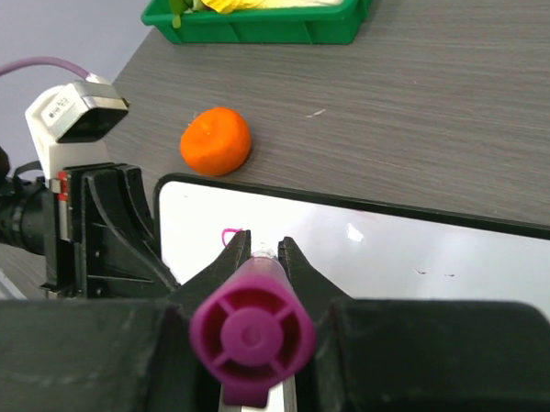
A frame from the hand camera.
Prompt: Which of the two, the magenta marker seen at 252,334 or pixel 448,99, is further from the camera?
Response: Pixel 448,99.

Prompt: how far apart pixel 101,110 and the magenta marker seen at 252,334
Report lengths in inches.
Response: Around 9.4 in.

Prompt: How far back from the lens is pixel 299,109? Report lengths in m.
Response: Around 0.433 m.

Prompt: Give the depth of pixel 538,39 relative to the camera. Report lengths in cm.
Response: Around 35.0 cm.

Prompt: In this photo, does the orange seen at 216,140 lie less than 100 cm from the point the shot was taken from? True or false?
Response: True.

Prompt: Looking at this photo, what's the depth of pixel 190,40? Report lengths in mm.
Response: Around 574 mm.

